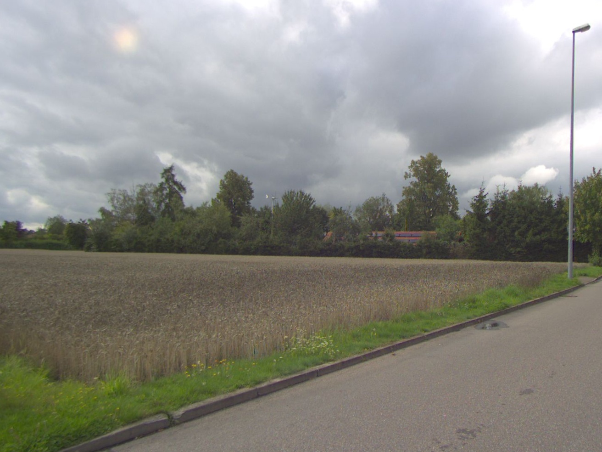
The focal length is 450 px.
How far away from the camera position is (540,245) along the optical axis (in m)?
47.9

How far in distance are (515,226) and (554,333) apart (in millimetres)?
45478

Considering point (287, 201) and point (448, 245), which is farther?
point (287, 201)

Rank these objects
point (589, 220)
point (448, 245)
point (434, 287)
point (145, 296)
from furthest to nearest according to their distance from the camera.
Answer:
point (448, 245)
point (589, 220)
point (434, 287)
point (145, 296)

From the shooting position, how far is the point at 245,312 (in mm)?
8603

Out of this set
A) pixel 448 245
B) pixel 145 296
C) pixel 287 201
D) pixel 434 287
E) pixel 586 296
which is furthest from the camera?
pixel 287 201

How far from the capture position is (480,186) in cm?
5223

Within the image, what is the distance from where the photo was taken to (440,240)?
177ft

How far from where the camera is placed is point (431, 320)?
8.80 m

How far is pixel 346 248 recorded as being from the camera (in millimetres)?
60030

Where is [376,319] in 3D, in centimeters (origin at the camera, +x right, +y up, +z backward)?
(141, -167, -828)

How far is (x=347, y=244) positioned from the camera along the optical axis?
5992 centimetres

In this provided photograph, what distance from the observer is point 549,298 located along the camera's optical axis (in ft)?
46.6

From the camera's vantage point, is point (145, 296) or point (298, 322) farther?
point (145, 296)

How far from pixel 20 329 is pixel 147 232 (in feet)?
260

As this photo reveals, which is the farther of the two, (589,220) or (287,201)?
(287,201)

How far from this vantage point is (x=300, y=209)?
67583 millimetres

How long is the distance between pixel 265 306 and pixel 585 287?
15.9m

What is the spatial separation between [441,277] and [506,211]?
39.9 m

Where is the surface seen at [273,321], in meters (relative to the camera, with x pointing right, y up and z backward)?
(-0.46, -1.58, -7.75)

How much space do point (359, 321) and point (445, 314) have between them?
267cm

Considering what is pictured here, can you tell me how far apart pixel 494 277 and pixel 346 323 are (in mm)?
10572

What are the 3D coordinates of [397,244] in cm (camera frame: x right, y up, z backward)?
(1224, -221, -5642)
